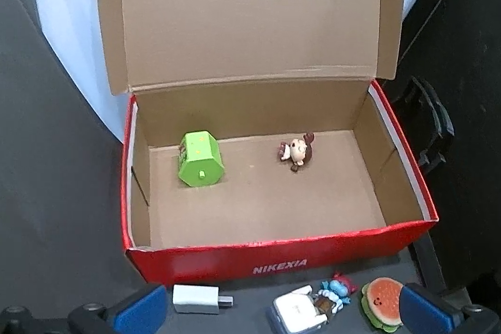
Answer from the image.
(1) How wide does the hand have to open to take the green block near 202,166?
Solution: 51 mm
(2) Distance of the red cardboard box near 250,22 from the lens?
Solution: 378 mm
